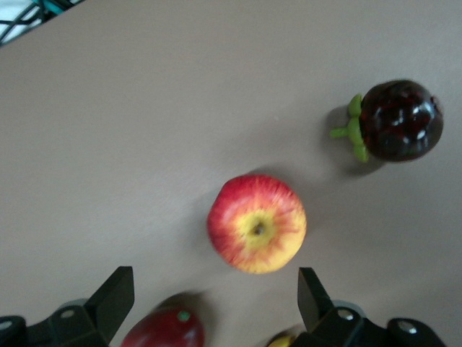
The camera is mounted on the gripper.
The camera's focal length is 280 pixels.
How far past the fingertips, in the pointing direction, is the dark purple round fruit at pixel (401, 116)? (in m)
0.037 meters forward.
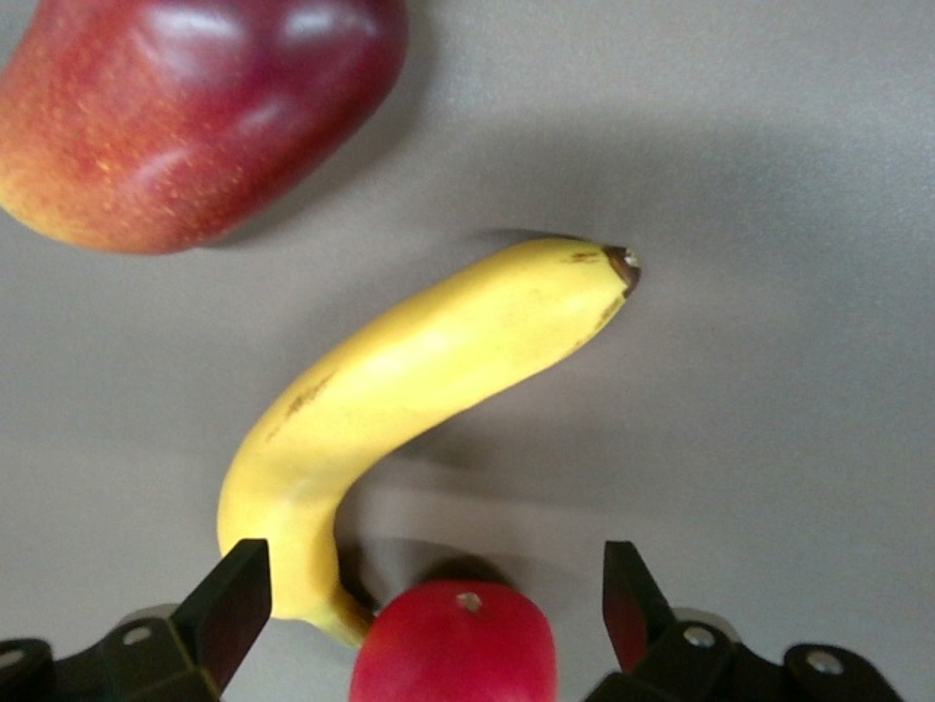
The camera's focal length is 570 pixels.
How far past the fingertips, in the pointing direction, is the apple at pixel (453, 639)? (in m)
0.015 meters forward.
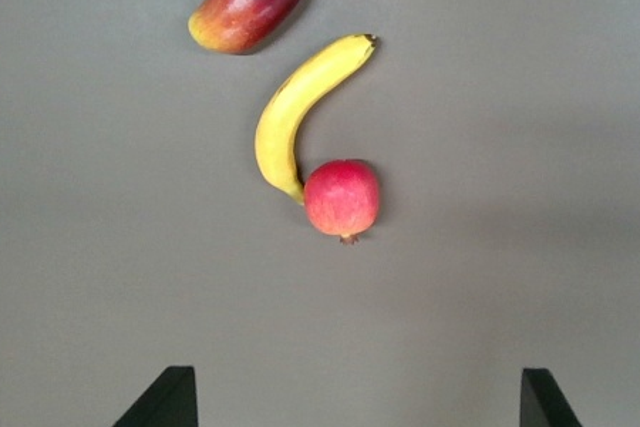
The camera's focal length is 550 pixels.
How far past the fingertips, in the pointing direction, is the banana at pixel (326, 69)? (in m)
0.391 meters forward.
